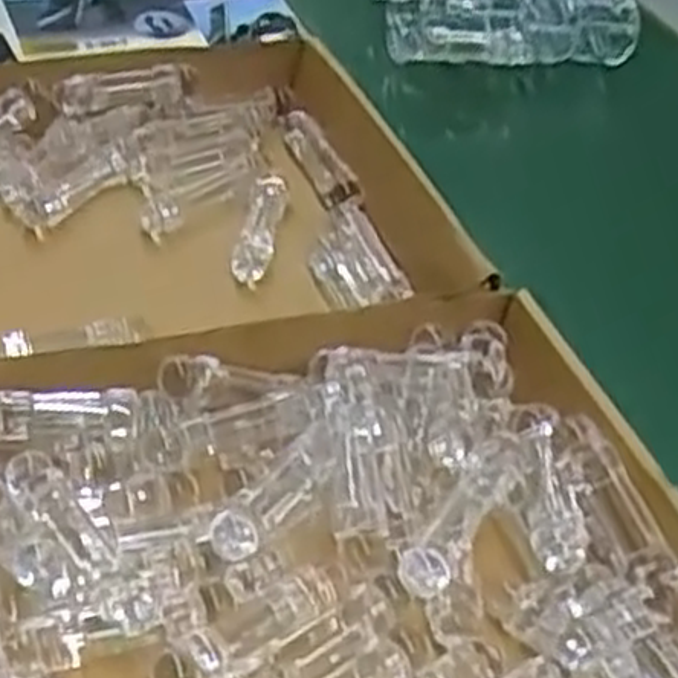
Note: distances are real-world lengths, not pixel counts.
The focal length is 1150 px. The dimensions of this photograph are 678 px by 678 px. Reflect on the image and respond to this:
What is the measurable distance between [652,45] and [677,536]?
514 mm

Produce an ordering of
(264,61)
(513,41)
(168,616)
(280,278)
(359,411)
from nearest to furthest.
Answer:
1. (168,616)
2. (359,411)
3. (280,278)
4. (264,61)
5. (513,41)

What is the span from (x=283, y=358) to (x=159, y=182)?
196 millimetres

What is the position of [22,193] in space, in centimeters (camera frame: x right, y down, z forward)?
(-18.6, -8.6, 66.0)

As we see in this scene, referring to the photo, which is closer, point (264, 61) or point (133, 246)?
point (133, 246)

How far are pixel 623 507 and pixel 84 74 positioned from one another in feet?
1.34

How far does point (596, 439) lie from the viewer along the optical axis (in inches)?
20.94

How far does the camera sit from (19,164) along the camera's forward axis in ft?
2.21

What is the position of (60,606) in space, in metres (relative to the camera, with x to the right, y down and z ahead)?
(-0.114, 0.110, 0.458)

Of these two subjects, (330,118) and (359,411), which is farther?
(330,118)

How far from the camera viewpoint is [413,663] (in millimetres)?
475

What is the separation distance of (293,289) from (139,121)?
176 millimetres

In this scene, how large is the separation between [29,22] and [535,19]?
381mm

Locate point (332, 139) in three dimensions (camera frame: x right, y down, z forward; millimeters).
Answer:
(-6, -129, 753)

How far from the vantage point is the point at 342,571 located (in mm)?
493

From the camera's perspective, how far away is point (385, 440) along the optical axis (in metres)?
0.54

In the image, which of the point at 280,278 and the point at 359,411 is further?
the point at 280,278

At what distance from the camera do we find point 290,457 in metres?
0.53

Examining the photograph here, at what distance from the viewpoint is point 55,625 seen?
452 mm

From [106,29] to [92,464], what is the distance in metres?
0.48

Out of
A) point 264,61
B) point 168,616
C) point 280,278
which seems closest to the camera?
point 168,616

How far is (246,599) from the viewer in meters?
0.49

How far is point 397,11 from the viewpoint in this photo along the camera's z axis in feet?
3.02
